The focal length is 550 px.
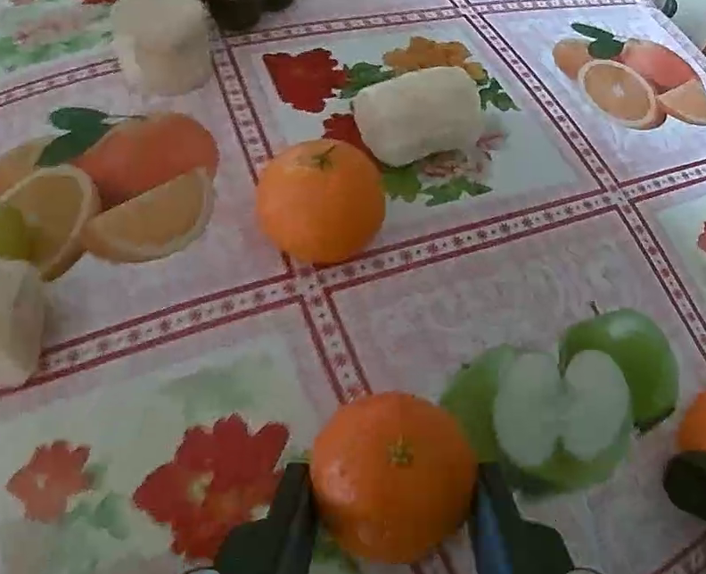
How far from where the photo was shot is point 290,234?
0.146 m

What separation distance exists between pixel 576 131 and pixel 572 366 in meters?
0.105

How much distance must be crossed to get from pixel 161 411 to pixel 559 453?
0.109m

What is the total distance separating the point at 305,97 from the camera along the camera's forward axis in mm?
199

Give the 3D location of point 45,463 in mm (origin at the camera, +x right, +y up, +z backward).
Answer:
(-81, -44, -122)

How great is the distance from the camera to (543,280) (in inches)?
6.66

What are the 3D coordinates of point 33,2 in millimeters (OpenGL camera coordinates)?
(-166, 149, -220)

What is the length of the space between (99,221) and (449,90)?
12.1 cm

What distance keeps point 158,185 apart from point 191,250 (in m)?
0.029

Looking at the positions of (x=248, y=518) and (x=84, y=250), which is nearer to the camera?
(x=248, y=518)

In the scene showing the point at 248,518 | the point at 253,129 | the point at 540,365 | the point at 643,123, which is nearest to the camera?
the point at 248,518

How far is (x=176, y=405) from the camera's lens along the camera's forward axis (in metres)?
0.135

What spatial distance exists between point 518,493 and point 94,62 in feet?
0.732

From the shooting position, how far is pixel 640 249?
179 millimetres

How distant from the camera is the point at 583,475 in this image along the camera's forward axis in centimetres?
13.7

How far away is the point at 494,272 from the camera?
0.554 feet

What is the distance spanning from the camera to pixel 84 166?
170 mm

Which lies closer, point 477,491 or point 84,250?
point 477,491

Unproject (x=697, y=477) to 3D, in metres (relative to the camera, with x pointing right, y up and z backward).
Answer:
(0.089, -0.048, -0.116)

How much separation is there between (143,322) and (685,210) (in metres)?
0.201

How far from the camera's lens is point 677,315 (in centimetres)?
16.8

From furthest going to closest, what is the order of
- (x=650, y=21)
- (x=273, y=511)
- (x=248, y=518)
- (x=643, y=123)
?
(x=650, y=21) > (x=643, y=123) > (x=248, y=518) > (x=273, y=511)

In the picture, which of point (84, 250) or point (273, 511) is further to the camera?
point (84, 250)
